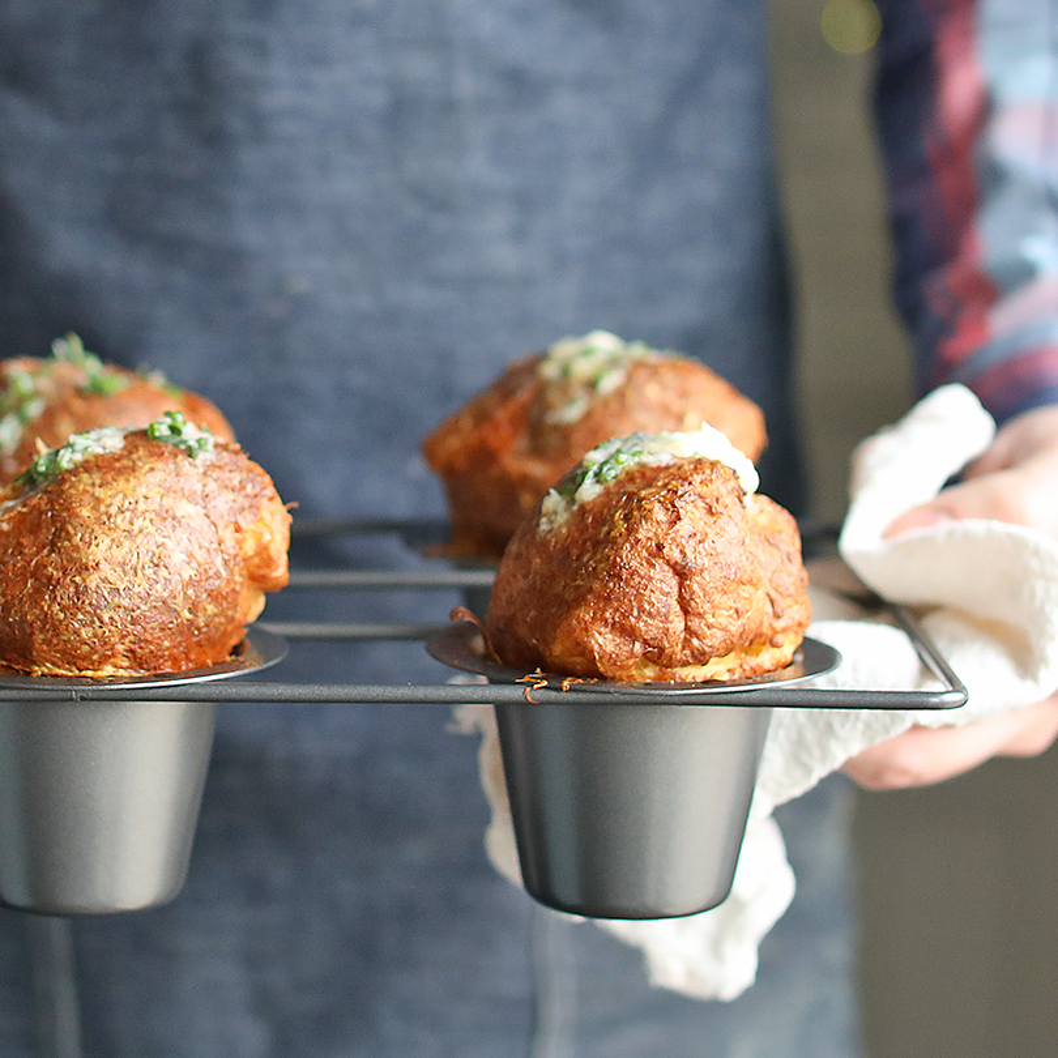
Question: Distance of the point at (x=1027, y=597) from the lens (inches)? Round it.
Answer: 19in

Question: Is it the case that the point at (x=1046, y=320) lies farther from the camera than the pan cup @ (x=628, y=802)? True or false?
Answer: true

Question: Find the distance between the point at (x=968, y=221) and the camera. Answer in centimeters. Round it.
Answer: 66cm

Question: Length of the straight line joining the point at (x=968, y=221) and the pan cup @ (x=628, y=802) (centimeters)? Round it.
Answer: 32cm

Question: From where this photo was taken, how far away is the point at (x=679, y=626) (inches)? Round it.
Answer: 17in

